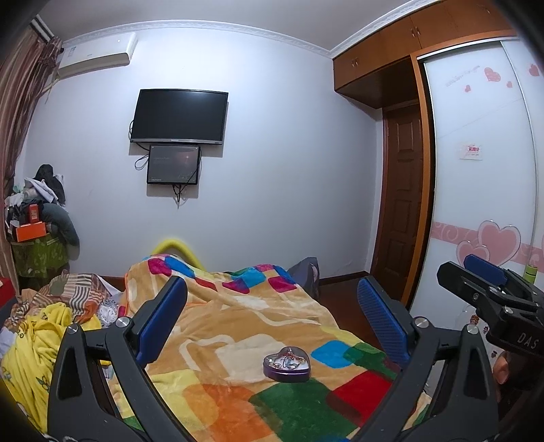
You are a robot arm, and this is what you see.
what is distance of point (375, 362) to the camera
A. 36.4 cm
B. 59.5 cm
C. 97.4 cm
A.
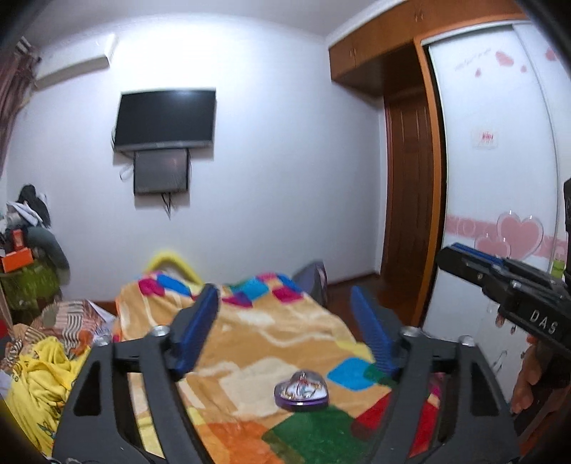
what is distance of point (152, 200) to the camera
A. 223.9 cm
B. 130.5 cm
B.
